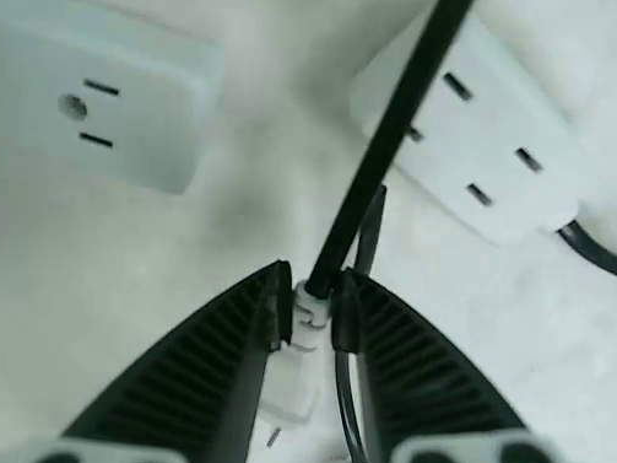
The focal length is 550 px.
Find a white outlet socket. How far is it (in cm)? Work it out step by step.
Location: (61, 76)
Edge pixels: (52, 155), (99, 6)
Apparent span = sqrt((99 - 52)^2 + (155 - 6)^2) = 156 px
Real span: about 3.5 cm
Depth = focal length * real span / apparent span = 550 * 3.5 / 156 = 12.3 cm
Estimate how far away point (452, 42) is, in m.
0.103
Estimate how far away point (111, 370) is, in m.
0.191
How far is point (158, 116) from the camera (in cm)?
11.8
